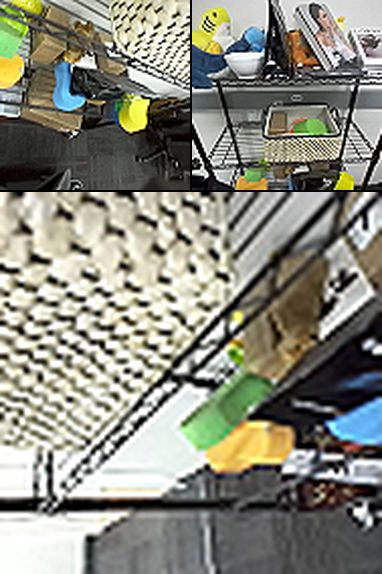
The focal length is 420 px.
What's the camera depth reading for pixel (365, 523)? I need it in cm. 123
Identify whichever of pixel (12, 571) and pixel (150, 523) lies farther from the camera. pixel (12, 571)
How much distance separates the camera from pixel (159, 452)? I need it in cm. 165
